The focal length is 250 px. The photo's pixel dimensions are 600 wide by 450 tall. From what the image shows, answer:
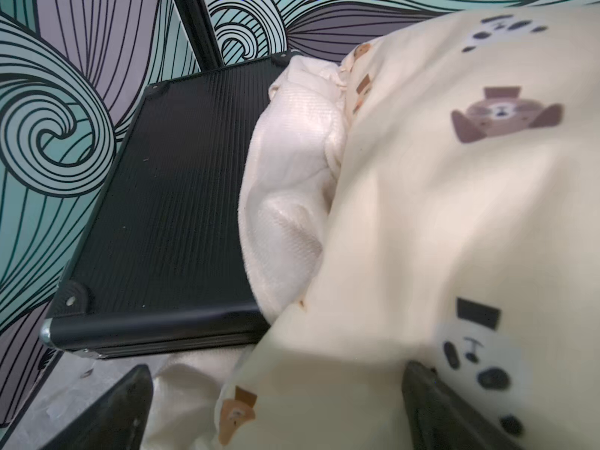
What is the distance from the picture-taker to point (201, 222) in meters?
0.177

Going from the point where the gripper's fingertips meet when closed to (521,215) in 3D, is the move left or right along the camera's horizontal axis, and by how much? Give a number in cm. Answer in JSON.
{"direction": "right", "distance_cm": 6.8}

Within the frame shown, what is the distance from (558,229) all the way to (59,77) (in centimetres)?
35.6

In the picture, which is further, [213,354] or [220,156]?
[220,156]

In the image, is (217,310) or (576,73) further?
(217,310)

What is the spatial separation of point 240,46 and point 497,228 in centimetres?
44.0

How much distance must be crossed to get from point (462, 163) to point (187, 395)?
205 mm

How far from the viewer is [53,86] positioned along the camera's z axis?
21.6 cm

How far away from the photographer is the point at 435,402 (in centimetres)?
7.9

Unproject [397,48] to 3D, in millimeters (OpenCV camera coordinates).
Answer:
(55, -94, 150)

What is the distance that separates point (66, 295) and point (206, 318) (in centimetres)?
9.7

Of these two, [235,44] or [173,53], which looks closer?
[173,53]

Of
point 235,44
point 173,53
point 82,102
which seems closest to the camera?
point 82,102

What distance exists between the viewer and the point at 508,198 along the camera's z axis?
7.6cm

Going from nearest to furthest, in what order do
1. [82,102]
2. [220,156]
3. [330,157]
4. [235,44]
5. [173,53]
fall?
[330,157] < [220,156] < [82,102] < [173,53] < [235,44]

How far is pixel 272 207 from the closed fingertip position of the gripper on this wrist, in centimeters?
7.4

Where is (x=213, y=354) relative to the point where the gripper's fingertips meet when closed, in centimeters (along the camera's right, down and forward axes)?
(-5.7, 4.0, 8.9)

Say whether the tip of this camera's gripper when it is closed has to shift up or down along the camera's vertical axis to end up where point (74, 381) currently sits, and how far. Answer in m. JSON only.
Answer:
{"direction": "down", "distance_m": 0.064}

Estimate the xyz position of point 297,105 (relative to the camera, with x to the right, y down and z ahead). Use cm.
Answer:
(-0.3, -8.2, 18.6)

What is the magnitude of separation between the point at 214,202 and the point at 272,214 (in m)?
0.070

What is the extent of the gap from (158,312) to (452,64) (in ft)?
0.631

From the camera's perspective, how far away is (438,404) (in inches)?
3.07

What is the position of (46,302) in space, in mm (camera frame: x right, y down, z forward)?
(-248, 71, 223)

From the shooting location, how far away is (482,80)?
100 millimetres

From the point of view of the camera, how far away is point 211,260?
0.160m

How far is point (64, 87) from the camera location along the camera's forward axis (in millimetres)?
225

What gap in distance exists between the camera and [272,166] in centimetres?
16.6
